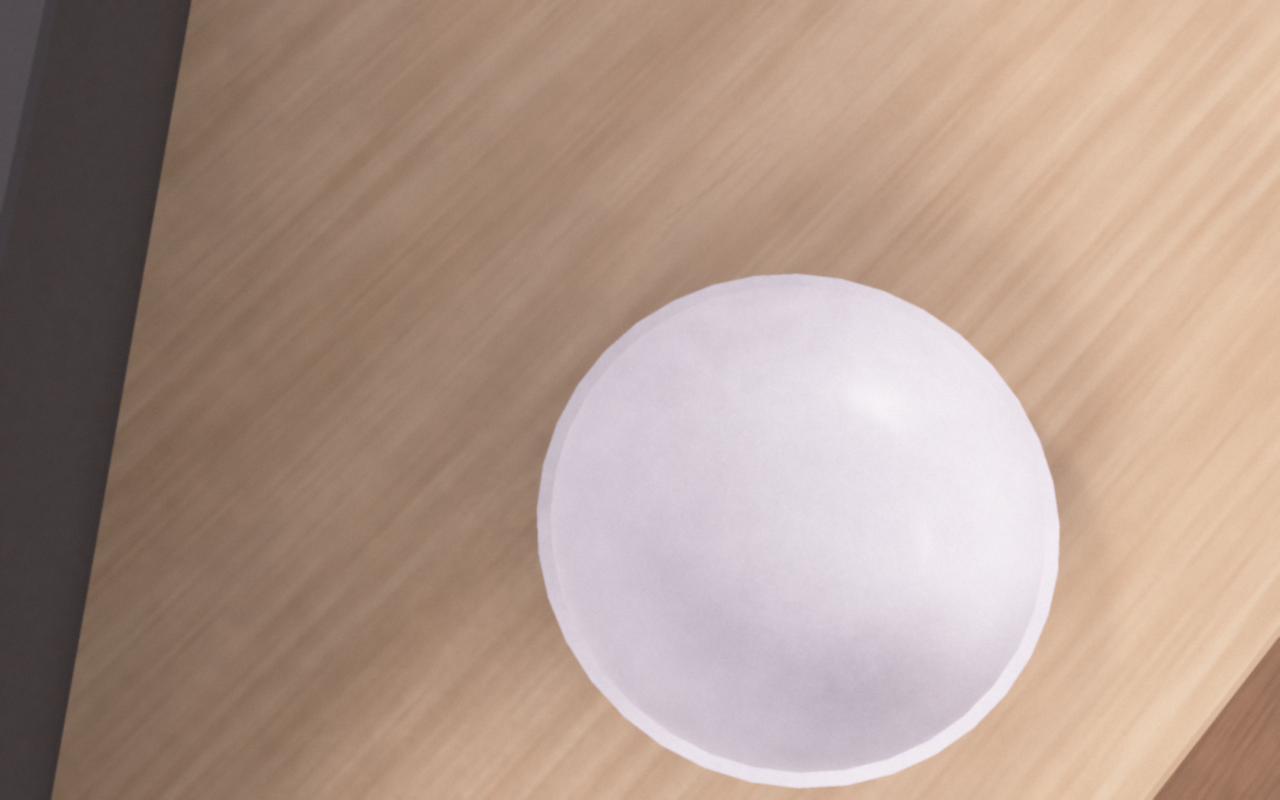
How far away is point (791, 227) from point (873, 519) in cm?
7.9

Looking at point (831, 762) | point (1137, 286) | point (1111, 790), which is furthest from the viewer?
point (1137, 286)

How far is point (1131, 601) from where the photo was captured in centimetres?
35.2

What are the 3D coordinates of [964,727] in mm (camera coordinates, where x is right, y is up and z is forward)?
(68, -69, 309)

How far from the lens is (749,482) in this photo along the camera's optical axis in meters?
0.354

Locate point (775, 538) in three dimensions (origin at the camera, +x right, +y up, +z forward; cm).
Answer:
(3.2, -3.3, 35.1)

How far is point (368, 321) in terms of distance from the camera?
14.52 inches

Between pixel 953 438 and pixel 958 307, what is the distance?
0.042 m

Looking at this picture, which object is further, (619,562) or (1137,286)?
(1137,286)

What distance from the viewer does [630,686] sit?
32.1 centimetres

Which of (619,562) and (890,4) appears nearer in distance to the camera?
(619,562)

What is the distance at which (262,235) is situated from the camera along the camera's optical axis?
375mm

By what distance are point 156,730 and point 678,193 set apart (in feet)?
0.599

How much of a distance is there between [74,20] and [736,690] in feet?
0.712

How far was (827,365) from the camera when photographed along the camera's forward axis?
35.4 centimetres

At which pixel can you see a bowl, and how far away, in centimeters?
(798,530), 35.1 centimeters

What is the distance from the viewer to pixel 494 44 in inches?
15.44

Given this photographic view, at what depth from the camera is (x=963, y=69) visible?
393 mm
